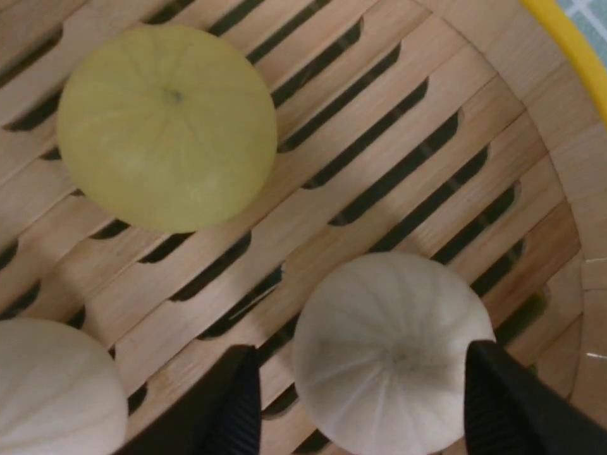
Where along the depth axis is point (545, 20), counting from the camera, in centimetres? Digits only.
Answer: 15.2
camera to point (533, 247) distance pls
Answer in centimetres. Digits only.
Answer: 17.3
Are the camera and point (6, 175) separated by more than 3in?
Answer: yep
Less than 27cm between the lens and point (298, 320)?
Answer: yep
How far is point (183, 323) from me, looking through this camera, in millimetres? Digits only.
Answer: 172
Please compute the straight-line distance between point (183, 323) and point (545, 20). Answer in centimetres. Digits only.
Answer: 13.2
